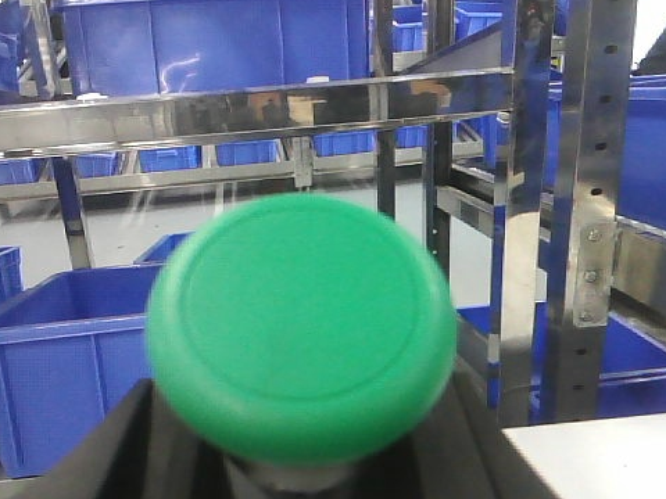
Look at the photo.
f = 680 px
I want to know how far the green button @ (301,322) is from the spot at pixel (299,452). Reply in plain English. The Euclidean distance from the green button @ (301,322) to the spot at pixel (299,452) measures 15 mm.
please estimate depth for the green button @ (301,322)
Reply in plain English. From where the picture was taken, the green button @ (301,322) is about 81 mm away.
Is the spot at pixel (332,97) more in the foreground than the spot at pixel (299,18)? yes
Which one is closer up, the spot at pixel (323,268) or the spot at pixel (326,75)? Reply in plain English. The nearer to the camera, of the spot at pixel (323,268) and the spot at pixel (326,75), is the spot at pixel (323,268).
Estimate how far from the lens the spot at pixel (569,25) is. Reply in plain English. The spot at pixel (569,25) appears at a camera distance of 658 mm.
Give me the range from the camera to the spot at pixel (10,352). Reply in plain English. The distance between the camera and the spot at pixel (10,352) comes out to 706 mm.
How far is the spot at pixel (299,452) from me, looking through this camera? Reply in plain English. The camera sees the spot at pixel (299,452) at a depth of 77 mm.
